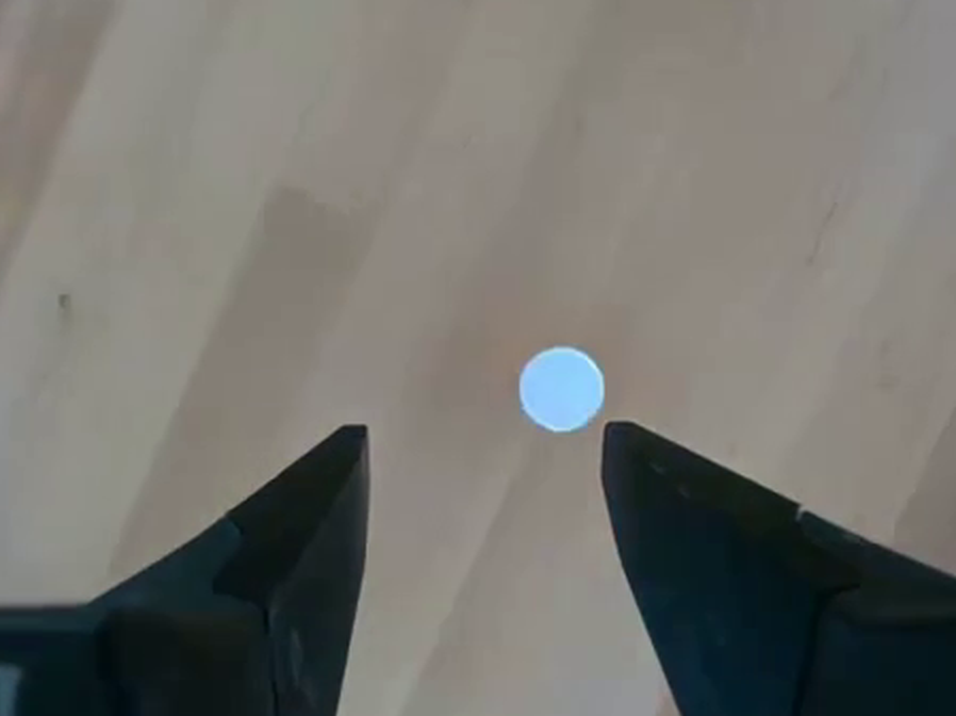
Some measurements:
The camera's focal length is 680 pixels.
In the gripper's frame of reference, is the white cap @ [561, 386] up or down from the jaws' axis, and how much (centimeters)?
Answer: Go 3.4 cm down.
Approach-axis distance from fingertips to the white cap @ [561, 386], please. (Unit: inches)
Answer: Something like 4.0 in.
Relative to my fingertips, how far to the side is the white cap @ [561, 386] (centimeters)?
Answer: My estimate is 3.6 cm right.
